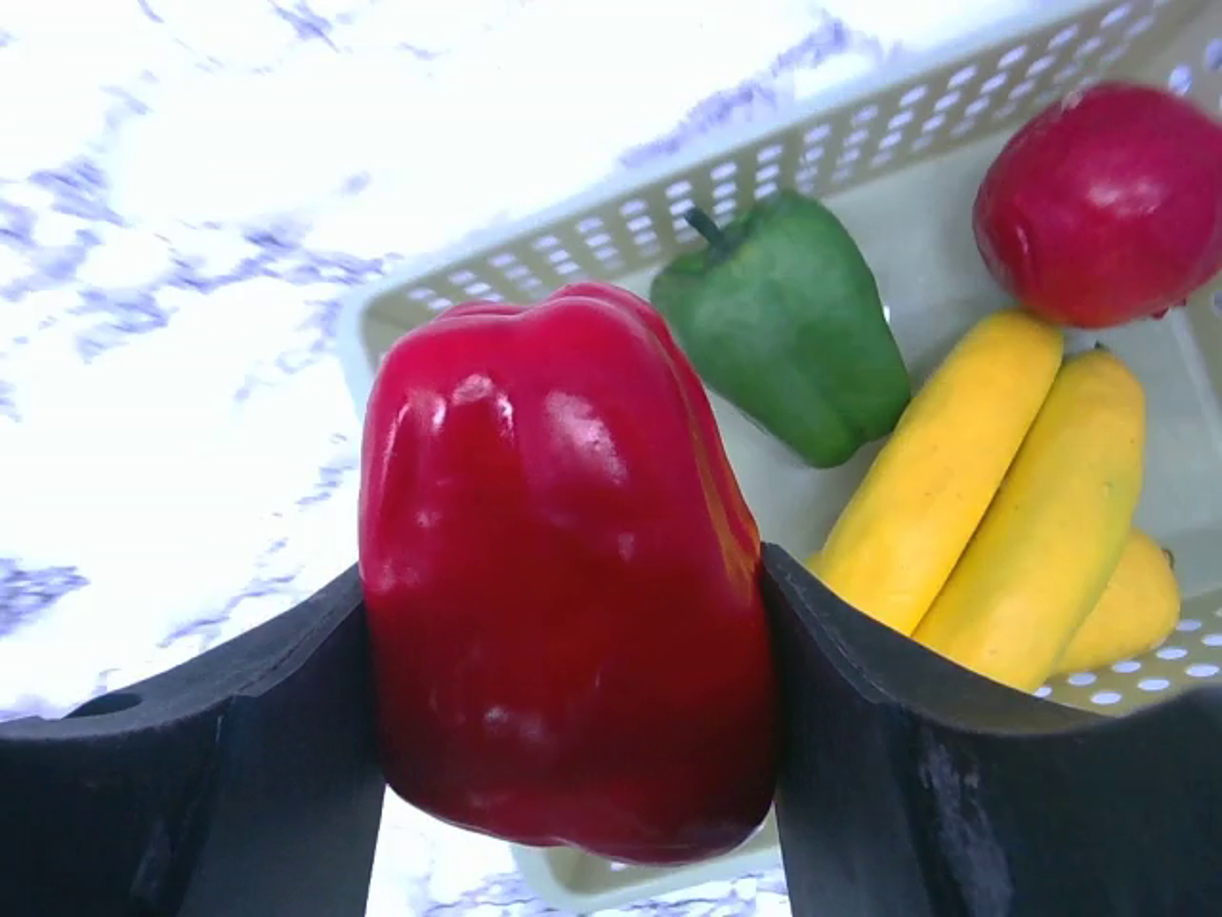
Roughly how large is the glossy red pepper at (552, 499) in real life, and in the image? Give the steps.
True size ≈ 7.6 cm
Edges: (530, 307), (594, 852)
Apparent size = √((594 − 530)² + (852 − 307)²) = 549 px
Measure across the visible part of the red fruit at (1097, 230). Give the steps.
True size ≈ 7.1 cm
Edges: (1097, 86), (1097, 327)
Apparent size = 327 − 86 = 241 px
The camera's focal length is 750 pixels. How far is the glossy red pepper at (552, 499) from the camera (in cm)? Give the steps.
Depth = focal length × true size / apparent size = 750 × 7.6 / 549 = 10.4 cm
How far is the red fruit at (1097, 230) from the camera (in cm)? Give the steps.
Depth = focal length × true size / apparent size = 750 × 7.1 / 241 = 22.1 cm
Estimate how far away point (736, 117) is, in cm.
29.8
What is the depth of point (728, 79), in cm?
29.8
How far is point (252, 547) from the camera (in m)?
0.34
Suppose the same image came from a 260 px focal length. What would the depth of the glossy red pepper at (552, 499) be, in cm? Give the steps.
Depth = focal length × true size / apparent size = 260 × 7.6 / 549 = 3.6 cm
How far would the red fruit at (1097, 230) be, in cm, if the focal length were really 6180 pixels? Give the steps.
Depth = focal length × true size / apparent size = 6180 × 7.1 / 241 = 182.1 cm
